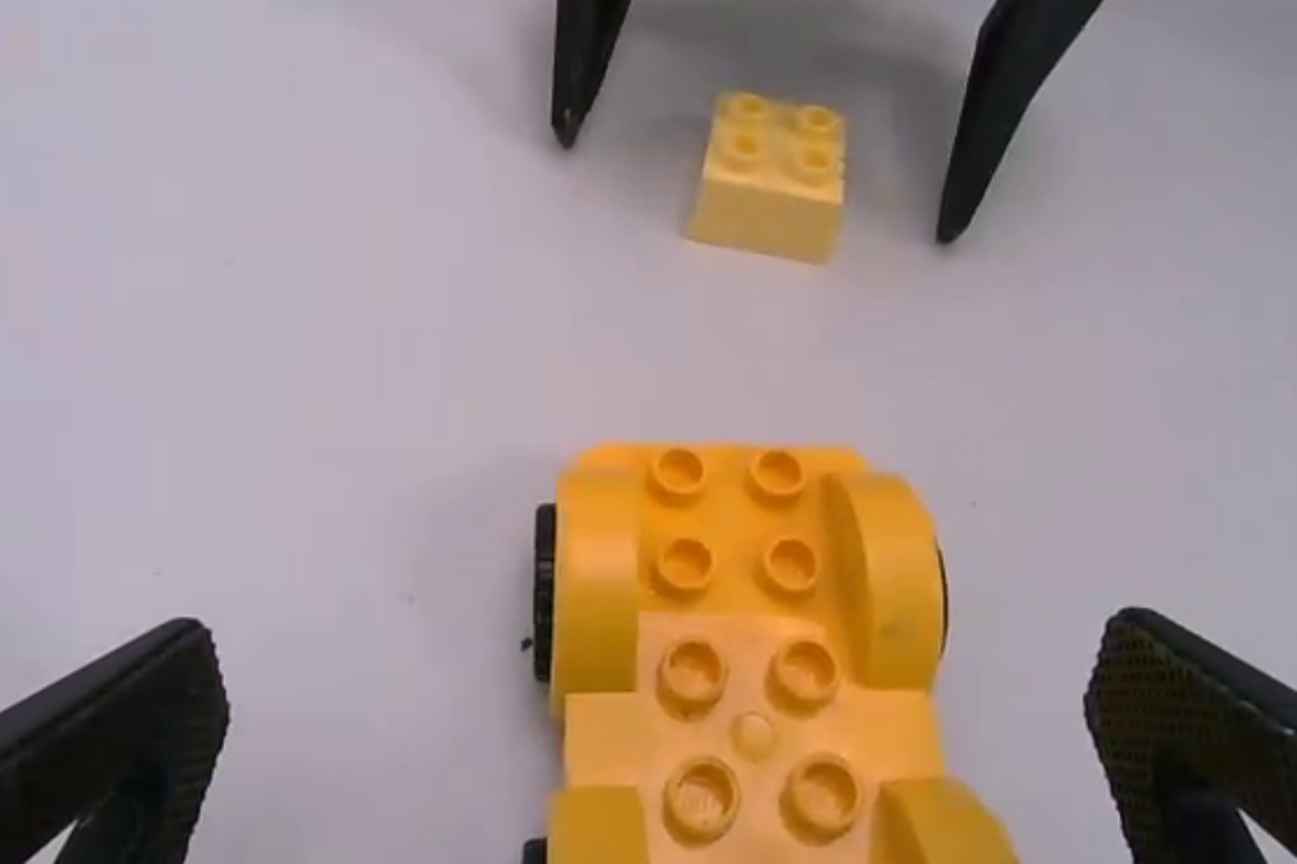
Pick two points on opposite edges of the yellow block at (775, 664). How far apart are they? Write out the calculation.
Actual size ≈ 5.3 cm
Opposite edges: (555, 664), (934, 664)
Apparent size = 934 − 555 = 379 px
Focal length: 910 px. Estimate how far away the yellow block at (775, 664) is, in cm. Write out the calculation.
Depth = focal length × actual size / apparent size = 910 × 5.3 / 379 = 12.7 cm
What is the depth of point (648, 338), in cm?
19.6
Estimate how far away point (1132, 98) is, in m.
0.281
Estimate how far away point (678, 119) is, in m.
0.248
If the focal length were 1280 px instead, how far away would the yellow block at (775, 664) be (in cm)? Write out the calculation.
Depth = focal length × actual size / apparent size = 1280 × 5.3 / 379 = 17.9 cm
